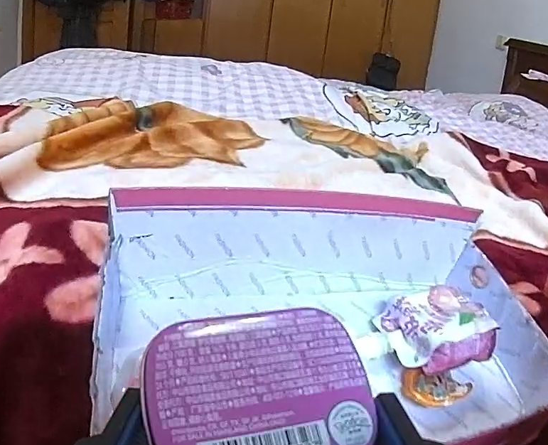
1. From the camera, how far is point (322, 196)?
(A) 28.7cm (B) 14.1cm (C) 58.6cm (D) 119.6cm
(A) 28.7cm
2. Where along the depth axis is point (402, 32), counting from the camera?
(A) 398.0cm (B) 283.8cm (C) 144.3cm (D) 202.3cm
(B) 283.8cm
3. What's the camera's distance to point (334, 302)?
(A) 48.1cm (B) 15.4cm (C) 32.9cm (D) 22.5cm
(C) 32.9cm
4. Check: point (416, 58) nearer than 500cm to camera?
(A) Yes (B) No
(A) Yes
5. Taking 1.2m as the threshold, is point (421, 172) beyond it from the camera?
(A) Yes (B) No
(B) No
